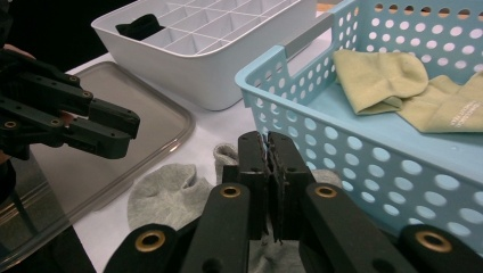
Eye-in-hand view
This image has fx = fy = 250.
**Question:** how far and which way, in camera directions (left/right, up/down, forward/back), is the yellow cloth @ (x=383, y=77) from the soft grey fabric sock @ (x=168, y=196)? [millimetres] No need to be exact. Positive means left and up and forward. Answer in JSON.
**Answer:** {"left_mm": -211, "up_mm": 114, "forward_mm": 32}

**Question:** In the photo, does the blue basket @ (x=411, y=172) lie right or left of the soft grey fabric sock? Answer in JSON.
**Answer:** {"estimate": "right"}

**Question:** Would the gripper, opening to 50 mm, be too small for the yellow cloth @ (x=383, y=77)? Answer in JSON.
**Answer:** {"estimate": true}

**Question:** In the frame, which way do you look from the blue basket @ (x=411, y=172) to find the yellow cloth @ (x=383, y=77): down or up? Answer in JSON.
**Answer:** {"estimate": "up"}

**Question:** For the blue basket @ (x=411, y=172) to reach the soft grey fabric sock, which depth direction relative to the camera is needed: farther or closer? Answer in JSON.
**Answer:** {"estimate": "farther"}

